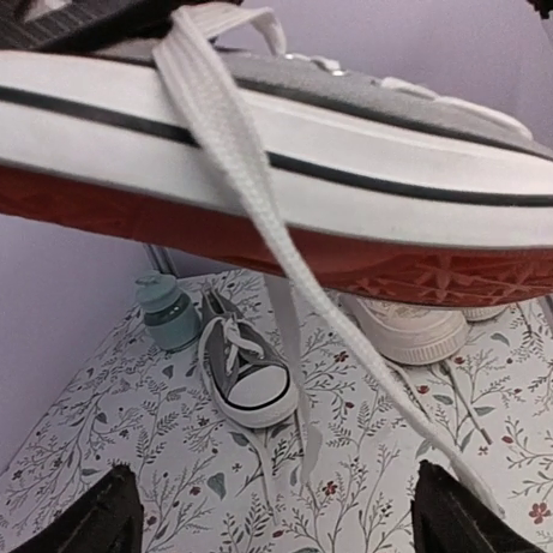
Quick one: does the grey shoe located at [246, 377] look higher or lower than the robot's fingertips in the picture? In the picture, the grey shoe located at [246, 377] appears higher than the robot's fingertips.
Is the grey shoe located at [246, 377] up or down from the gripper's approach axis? Move down.
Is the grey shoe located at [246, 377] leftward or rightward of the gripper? Left for the grey shoe located at [246, 377].
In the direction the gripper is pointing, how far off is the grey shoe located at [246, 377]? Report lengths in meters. 0.287 m ahead.
